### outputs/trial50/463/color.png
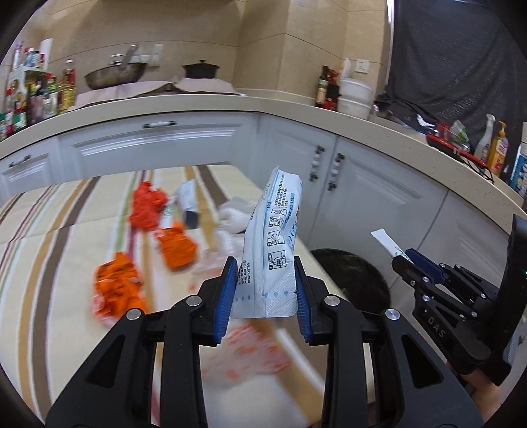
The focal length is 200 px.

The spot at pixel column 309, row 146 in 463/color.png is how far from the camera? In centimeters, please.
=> 61.7 centimeters
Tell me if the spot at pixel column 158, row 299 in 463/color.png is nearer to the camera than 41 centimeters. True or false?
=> True
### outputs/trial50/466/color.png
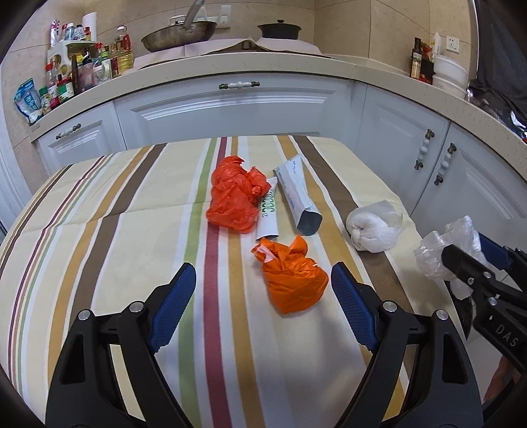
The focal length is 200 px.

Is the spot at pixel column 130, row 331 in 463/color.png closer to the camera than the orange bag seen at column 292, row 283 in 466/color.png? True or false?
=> True
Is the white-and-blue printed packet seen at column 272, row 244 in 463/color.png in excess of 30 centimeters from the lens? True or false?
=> False
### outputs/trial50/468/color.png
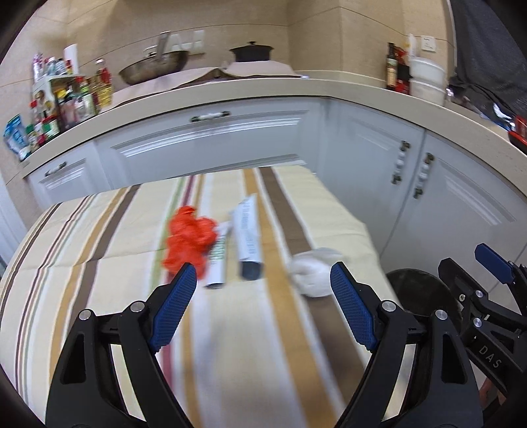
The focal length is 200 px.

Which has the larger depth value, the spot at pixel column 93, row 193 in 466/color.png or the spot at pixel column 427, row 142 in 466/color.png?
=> The spot at pixel column 427, row 142 in 466/color.png
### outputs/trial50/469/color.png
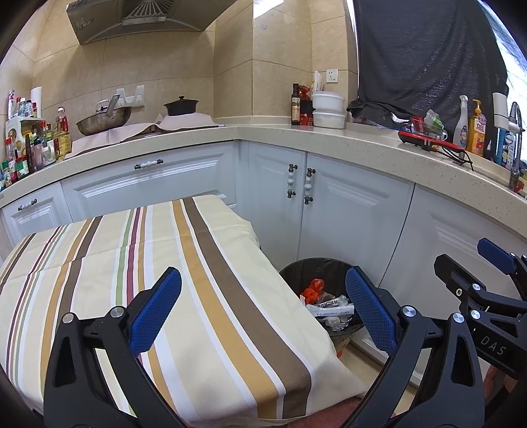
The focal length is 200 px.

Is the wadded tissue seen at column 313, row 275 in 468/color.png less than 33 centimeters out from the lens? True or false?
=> True
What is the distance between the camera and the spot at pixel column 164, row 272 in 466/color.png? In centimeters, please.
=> 15.5 centimeters
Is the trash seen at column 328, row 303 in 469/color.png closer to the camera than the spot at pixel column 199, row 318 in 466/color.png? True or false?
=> False
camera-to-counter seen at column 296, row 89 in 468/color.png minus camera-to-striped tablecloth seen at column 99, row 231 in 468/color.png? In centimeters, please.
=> 29.3 centimeters
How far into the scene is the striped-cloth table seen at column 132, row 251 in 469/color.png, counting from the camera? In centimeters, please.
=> 32.1 centimeters
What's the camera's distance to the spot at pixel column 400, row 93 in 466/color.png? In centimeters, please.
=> 38.6 centimeters
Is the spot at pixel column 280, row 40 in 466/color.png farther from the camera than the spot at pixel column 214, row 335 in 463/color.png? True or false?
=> True
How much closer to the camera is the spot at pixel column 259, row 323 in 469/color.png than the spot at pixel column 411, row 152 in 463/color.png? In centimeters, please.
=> 12.7 centimeters
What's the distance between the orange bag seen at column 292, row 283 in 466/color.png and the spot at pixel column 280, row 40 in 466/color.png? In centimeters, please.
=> 82.6 centimeters
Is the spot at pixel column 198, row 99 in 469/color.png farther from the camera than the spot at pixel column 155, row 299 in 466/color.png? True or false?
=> True
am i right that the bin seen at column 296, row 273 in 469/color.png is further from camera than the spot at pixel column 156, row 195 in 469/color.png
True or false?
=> False
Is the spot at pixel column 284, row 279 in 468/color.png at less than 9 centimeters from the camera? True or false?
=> False
